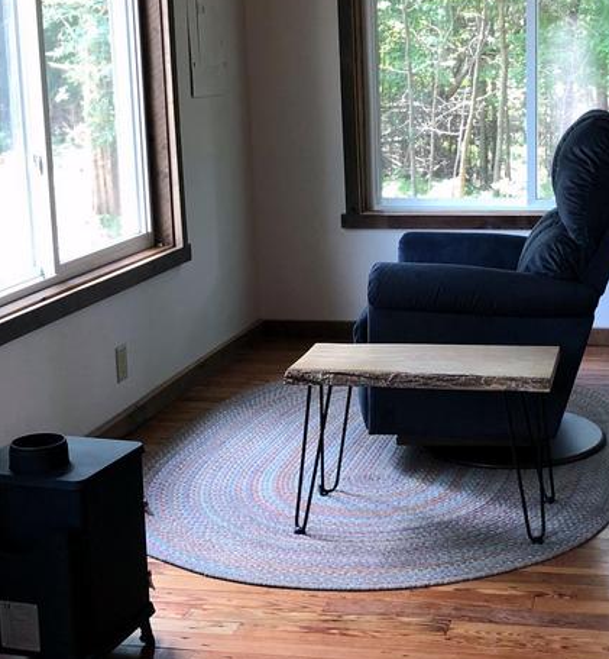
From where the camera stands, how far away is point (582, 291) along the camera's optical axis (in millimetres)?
3568

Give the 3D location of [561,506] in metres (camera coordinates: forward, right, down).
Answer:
(3.51, 0.74, 0.51)

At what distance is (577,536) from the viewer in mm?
3309

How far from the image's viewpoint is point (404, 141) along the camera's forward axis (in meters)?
5.41

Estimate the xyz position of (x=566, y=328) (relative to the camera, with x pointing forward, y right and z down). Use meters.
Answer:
(3.61, 0.78, 0.00)

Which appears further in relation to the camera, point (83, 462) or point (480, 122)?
point (480, 122)

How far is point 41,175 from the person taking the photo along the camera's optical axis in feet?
12.5

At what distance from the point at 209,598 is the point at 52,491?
66 centimetres

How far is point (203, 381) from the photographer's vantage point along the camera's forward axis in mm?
4933

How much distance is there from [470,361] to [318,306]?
2.36 metres

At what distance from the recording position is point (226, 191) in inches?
206

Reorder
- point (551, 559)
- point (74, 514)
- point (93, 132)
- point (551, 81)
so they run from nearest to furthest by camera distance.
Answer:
point (74, 514) < point (551, 559) < point (93, 132) < point (551, 81)

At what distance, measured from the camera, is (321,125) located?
5420mm

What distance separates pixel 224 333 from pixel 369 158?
1014 mm

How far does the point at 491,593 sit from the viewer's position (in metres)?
3.03

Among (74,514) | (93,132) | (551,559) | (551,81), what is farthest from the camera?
(551,81)

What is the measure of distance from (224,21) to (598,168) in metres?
2.17

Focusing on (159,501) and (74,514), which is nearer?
(74,514)

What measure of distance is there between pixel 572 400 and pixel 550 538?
1.25 m

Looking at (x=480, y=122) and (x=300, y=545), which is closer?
(x=300, y=545)

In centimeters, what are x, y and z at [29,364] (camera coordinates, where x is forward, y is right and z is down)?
(367, -80, 10)

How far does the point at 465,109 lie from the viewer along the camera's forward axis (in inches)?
208

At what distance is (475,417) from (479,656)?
1087mm
